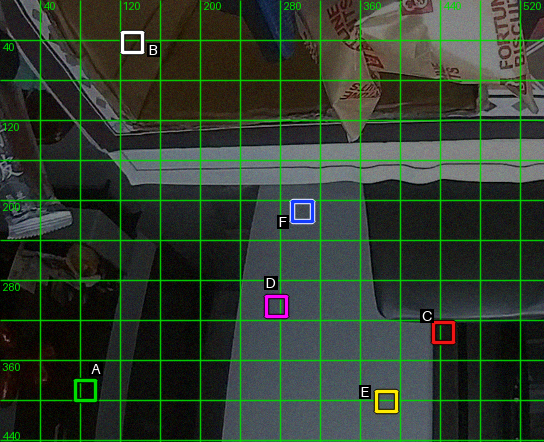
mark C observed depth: 1.18 m.
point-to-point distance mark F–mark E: 0.66 m.
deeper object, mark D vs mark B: Mark D.
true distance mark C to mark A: 1.97 m.
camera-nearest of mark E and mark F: Mark E.
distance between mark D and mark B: 1.13 m.
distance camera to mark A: 2.22 m.
